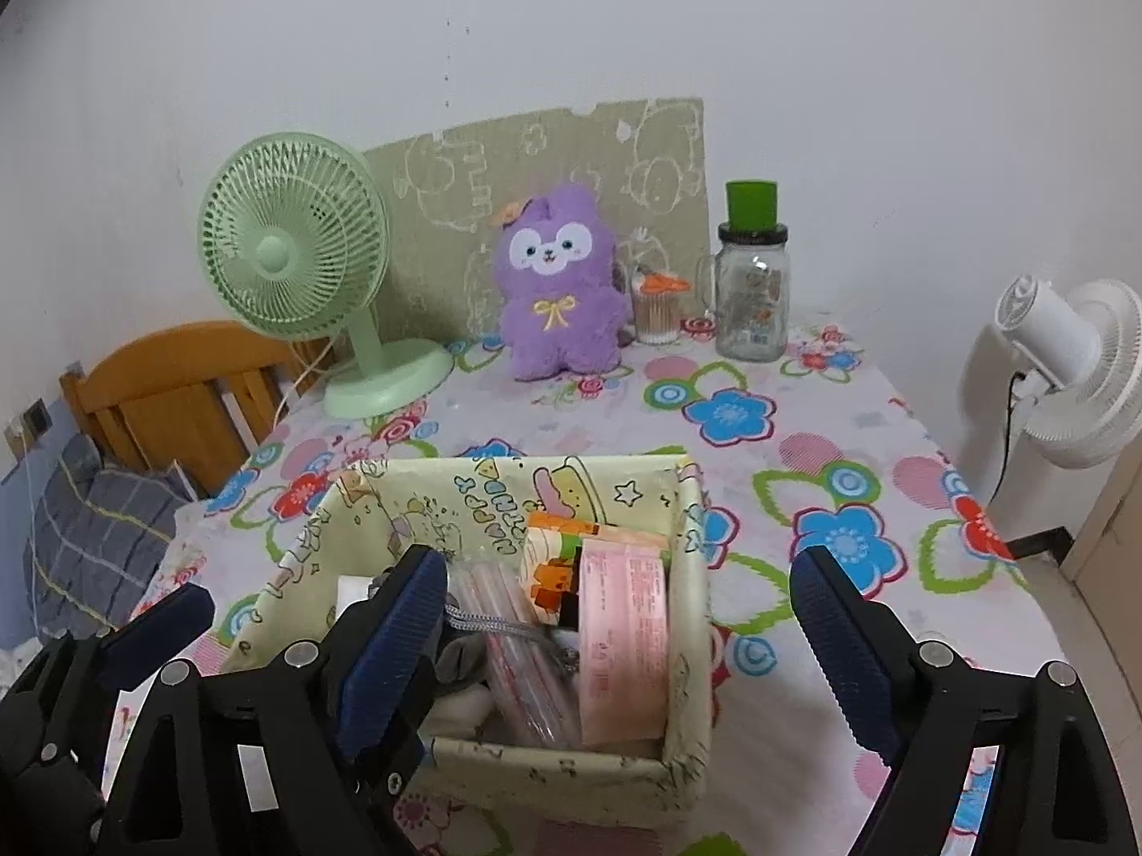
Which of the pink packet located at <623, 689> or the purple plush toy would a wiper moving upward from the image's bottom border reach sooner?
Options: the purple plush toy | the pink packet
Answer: the pink packet
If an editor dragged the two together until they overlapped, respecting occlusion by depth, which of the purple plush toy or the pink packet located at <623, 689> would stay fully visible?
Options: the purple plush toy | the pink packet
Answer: the pink packet
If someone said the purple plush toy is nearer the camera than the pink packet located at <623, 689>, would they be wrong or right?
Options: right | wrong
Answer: wrong
